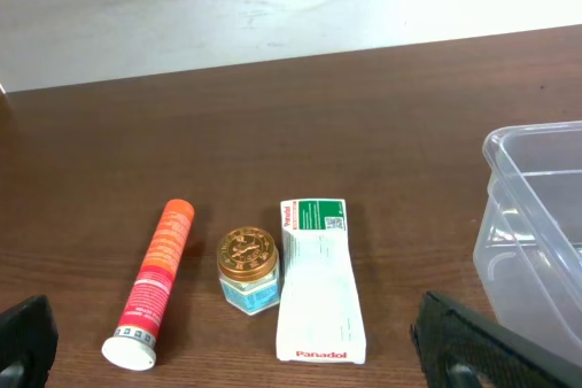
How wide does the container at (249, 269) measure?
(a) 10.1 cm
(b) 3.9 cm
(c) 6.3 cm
(b)
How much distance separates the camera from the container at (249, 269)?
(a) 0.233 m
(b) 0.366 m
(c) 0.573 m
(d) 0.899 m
(a)
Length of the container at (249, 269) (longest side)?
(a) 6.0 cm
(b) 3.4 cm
(a)
